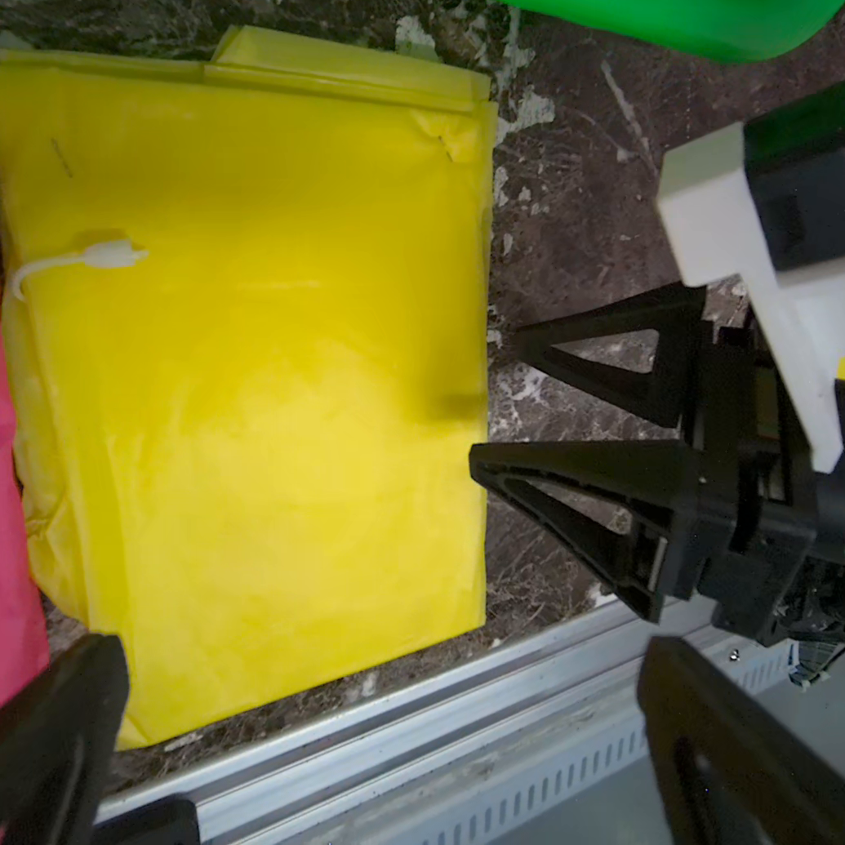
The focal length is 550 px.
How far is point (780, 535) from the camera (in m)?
0.16
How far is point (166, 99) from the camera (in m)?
0.17
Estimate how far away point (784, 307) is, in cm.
13.6
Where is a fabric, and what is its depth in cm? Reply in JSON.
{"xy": [248, 384], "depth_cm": 20.2}
